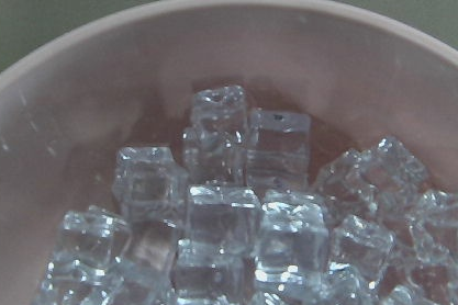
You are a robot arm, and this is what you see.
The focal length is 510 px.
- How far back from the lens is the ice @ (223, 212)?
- That's 17.8 cm.
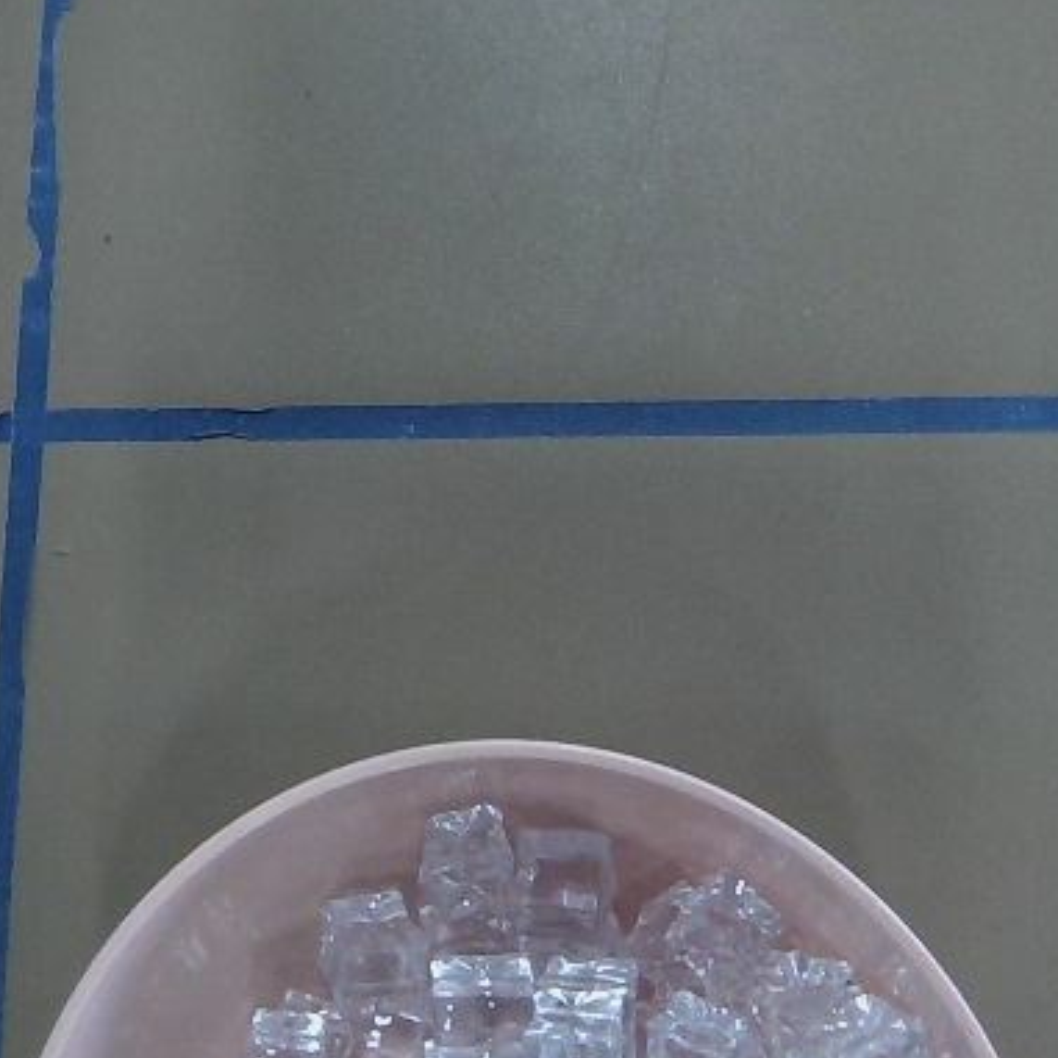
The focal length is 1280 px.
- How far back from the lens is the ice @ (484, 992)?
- That's 30.4 cm.
